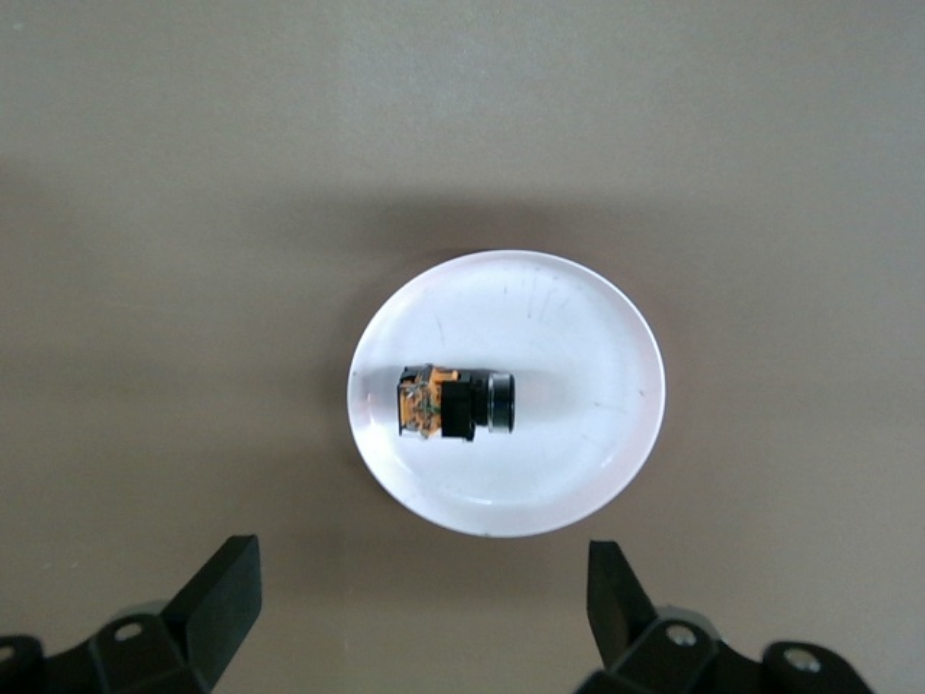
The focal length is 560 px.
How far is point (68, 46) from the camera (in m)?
0.28
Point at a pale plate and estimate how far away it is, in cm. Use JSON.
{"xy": [528, 314], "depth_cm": 32.8}
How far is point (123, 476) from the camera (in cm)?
37.1
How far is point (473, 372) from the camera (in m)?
0.34
